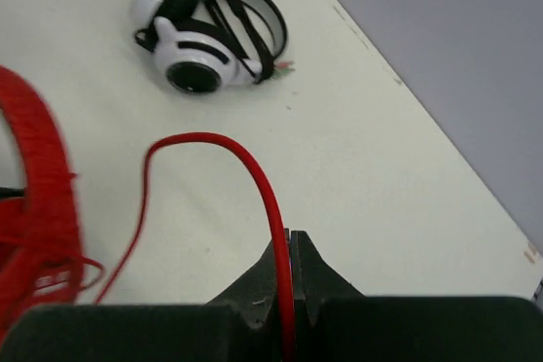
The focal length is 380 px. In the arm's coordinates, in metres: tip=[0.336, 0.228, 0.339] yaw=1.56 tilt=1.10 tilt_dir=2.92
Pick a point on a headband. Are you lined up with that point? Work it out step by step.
Headband: pixel (36, 147)
Going straight down, the gripper lands at: (183, 247)
Offset right in the image ≈ -0.107 m
Offset up in the image ≈ 0.046 m
Image right, in the arm's axes = (cos(yaw), sin(yaw)) = (cos(1.56), sin(1.56)) = (0.011, 1.000)
Image up, in the arm's axes = (-sin(yaw), cos(yaw)) = (-1.000, 0.011)
Move = offset right × image right + offset up × image up = -0.107 × (0.011, 1.000) + 0.046 × (-1.000, 0.011) = (-0.047, -0.106) m
Target = tip + move = (0.336, 0.228) + (-0.047, -0.106) = (0.289, 0.122) m
Length of the move = √((-0.047)² + (-0.106)²) = 0.116 m
Lined up (within 0.02 m)? 0.116 ≥ 0.02, so no
